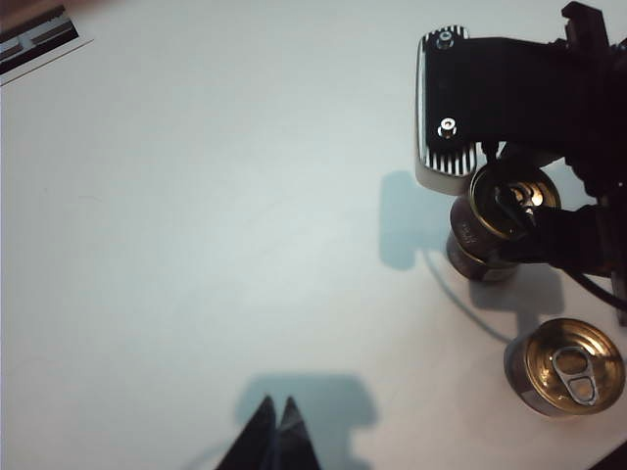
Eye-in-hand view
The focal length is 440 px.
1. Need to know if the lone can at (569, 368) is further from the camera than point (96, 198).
nope
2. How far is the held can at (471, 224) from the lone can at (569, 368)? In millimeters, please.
98 mm
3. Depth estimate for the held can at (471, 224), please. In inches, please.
10.3 in
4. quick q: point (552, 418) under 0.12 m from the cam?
nope
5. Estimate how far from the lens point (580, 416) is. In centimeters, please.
27.5 cm
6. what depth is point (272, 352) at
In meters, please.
0.313 m
